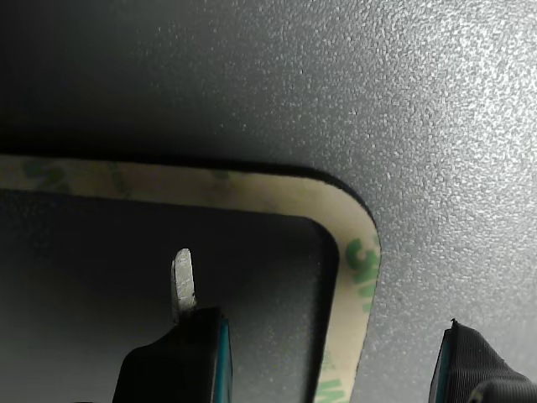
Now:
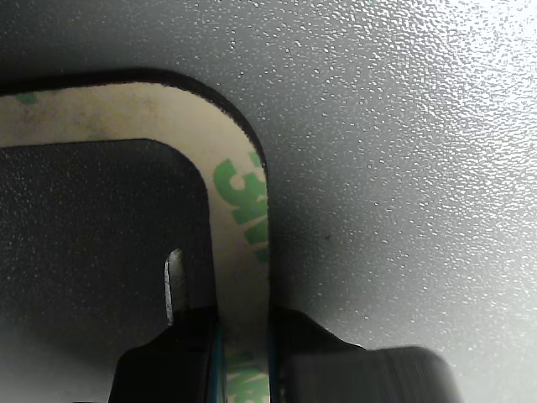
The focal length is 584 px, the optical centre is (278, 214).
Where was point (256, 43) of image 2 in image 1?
[381, 161]
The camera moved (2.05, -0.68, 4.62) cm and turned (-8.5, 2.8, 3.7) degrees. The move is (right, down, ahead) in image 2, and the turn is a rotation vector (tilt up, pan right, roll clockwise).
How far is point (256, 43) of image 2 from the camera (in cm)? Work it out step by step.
In image 1: (381, 161)
Lens distortion: too large to triangulate
Depth by eye: about 9.1 cm
